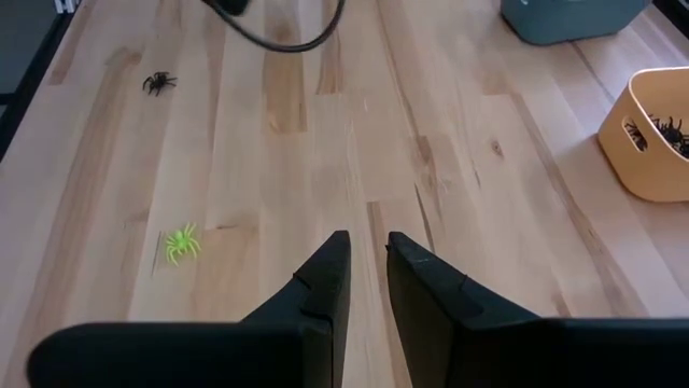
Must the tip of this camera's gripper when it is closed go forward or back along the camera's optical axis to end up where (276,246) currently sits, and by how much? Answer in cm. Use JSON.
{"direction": "forward", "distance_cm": 16.0}

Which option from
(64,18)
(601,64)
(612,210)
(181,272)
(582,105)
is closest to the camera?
(181,272)

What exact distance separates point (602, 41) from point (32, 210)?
59.8 centimetres

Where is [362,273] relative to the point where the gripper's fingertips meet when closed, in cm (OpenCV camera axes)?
(0.5, 4.1, 14.9)

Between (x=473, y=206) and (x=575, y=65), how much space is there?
231 mm

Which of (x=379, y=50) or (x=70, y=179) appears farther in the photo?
(x=379, y=50)

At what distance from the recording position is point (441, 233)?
276 mm

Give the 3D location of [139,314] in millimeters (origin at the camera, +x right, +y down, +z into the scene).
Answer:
(-141, 85, 242)

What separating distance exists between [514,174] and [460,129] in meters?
0.063

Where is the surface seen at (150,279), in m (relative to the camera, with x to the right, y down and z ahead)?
(-0.140, 0.064, 0.255)

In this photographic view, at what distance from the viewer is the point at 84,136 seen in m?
0.324

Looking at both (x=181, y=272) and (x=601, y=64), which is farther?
(x=601, y=64)

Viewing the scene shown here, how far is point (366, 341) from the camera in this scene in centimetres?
23.4

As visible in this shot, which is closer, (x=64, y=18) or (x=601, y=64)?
(x=601, y=64)

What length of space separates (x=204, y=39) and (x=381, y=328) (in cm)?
36.3

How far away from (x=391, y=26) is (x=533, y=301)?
1.079 feet

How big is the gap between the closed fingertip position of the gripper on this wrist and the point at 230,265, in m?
0.182

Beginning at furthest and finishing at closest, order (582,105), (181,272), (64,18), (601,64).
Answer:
(64,18) → (601,64) → (582,105) → (181,272)

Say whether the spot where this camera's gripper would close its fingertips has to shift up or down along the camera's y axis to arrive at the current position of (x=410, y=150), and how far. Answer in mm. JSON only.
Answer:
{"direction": "up", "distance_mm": 57}

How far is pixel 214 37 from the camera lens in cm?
40.2

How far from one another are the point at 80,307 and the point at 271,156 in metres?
0.180

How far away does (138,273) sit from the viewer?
10.11 inches

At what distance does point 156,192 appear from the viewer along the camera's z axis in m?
0.293

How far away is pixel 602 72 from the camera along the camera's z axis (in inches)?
14.72

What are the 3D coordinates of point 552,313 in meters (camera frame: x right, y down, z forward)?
(0.149, 0.085, 0.244)

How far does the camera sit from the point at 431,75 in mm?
369

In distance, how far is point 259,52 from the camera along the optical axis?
387mm
